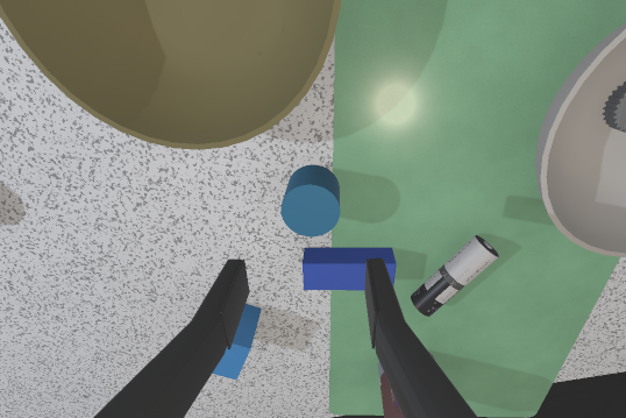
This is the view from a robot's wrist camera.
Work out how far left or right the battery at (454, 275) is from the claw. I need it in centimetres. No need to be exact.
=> right by 10
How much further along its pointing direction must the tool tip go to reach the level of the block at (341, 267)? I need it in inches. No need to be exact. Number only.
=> 4
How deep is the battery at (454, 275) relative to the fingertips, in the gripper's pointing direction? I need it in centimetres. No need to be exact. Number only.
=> 9
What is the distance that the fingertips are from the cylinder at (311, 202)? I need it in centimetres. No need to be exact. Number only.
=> 8
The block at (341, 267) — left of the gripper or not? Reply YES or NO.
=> NO.
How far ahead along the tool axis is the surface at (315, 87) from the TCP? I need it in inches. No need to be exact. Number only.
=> 4
